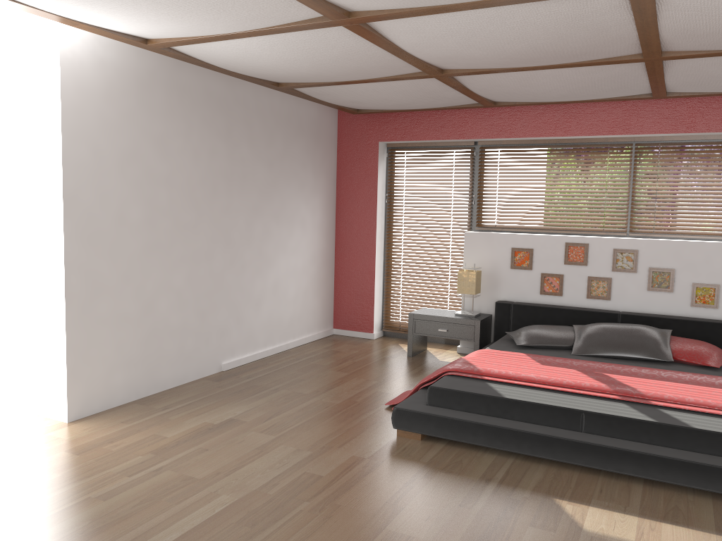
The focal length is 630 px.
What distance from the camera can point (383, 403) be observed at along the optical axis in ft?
14.8

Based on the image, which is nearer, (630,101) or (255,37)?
(255,37)

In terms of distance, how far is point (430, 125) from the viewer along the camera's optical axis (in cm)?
627

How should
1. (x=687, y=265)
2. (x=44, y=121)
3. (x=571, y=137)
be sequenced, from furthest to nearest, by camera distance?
1. (x=571, y=137)
2. (x=687, y=265)
3. (x=44, y=121)

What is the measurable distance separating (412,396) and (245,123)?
2.78 m

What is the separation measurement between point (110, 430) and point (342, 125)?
13.3 ft

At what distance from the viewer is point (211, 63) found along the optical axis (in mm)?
4277

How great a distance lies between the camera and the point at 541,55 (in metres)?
3.68

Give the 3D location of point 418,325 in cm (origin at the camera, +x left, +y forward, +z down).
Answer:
(-54, 592, 52)

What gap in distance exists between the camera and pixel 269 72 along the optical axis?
4389mm

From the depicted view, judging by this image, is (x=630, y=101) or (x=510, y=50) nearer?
(x=510, y=50)

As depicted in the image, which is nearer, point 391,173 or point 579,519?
point 579,519

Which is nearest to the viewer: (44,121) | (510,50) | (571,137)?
(510,50)

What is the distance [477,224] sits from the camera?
6327mm

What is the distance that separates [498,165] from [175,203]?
3.22 metres

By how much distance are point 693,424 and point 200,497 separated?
256 cm

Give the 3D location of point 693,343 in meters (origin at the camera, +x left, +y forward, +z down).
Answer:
(-2.51, 4.72, 0.55)

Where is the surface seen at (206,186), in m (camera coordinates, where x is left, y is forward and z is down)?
(1.23, 4.96, -0.67)

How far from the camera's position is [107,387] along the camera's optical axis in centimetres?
422

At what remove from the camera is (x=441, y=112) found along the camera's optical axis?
621 centimetres

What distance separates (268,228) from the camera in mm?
5753

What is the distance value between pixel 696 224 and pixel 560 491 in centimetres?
333

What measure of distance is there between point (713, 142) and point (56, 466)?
17.9ft
